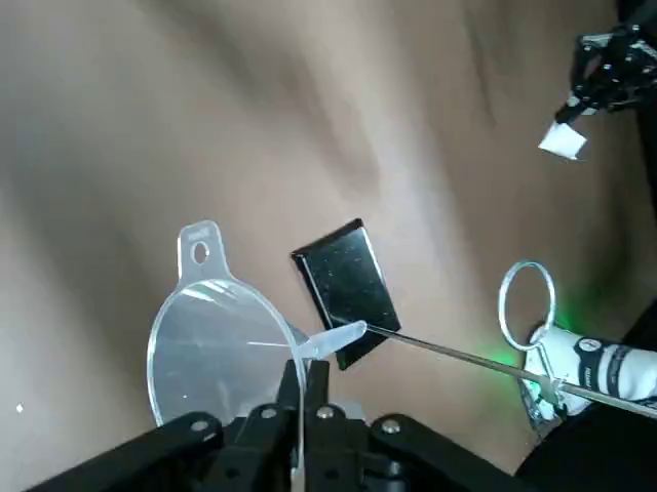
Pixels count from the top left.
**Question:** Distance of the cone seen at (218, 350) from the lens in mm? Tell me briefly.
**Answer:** About 207mm from the camera.

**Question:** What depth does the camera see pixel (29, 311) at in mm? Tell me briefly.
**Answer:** Estimated at 431mm.

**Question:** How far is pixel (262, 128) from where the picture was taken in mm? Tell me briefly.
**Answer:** Maybe 559mm.

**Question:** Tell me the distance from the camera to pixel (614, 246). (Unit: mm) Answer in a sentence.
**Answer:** I'd estimate 1064mm.

